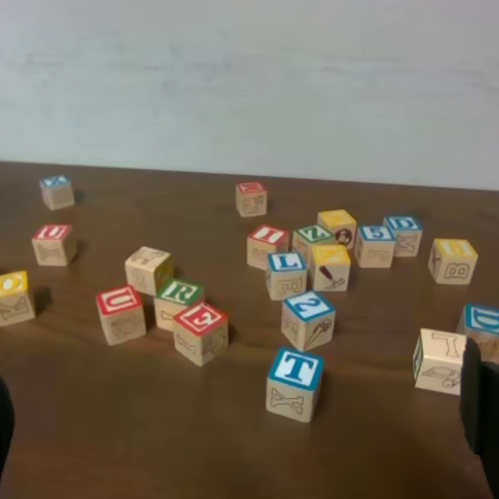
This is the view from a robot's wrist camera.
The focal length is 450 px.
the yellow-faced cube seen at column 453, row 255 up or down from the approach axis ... down
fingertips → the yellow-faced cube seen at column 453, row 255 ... 36 centimeters
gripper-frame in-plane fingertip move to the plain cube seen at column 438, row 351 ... 14 centimeters right, 11 centimeters down
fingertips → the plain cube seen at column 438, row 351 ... 25 centimeters
